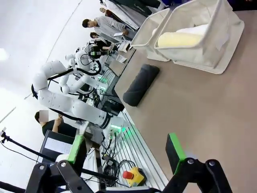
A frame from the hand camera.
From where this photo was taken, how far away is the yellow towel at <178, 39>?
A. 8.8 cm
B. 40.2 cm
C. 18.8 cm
B

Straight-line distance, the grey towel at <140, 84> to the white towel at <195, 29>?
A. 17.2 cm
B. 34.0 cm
B

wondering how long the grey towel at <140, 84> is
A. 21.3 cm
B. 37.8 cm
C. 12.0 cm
A

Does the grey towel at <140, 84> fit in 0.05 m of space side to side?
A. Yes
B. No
B

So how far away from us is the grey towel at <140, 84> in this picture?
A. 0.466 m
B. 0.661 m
B

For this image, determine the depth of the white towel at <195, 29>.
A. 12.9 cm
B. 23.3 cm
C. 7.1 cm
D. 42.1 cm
D

